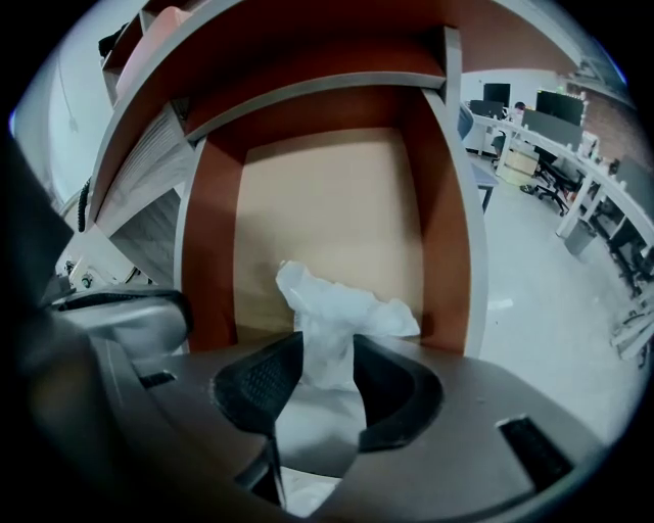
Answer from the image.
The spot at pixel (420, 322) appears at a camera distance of 0.107 metres.
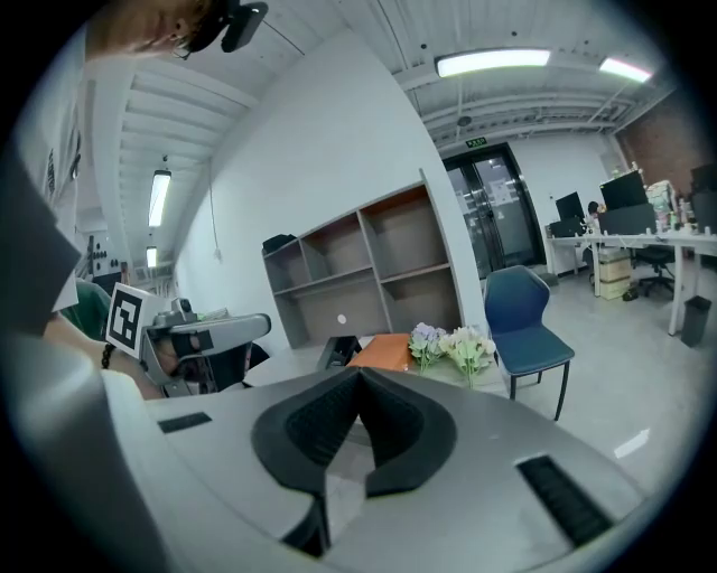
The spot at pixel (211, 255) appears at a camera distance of 1.510 metres.
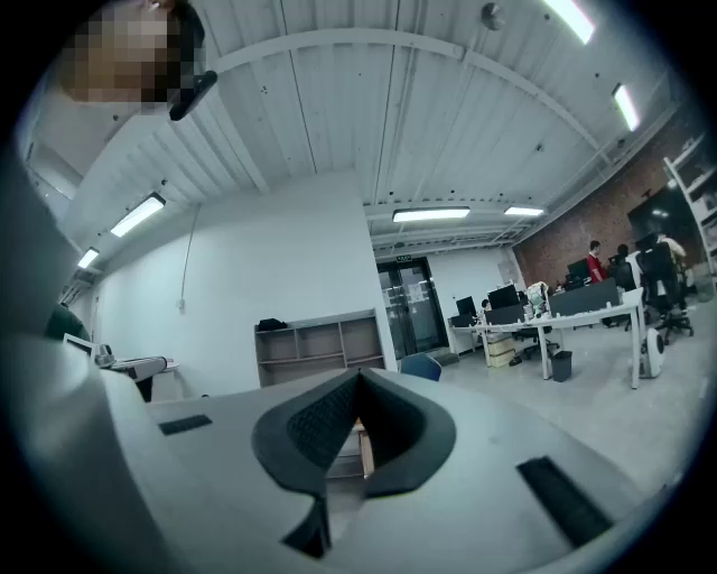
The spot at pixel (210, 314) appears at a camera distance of 1.213 metres.
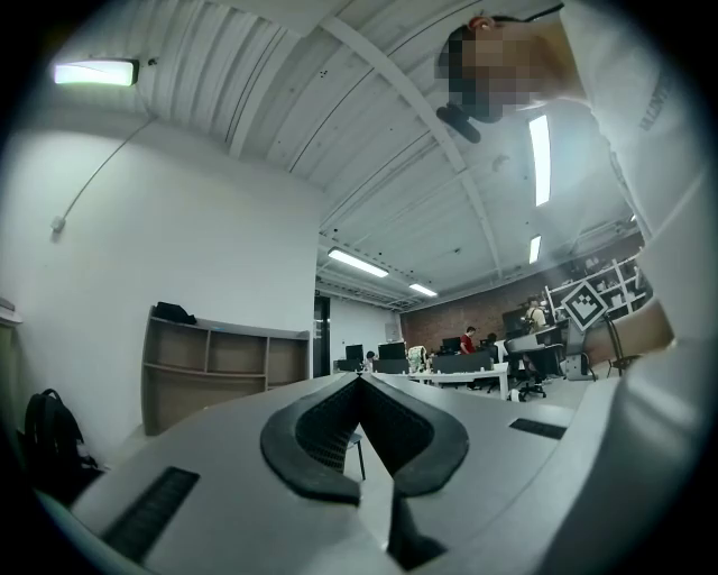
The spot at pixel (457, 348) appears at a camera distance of 4.084 metres.
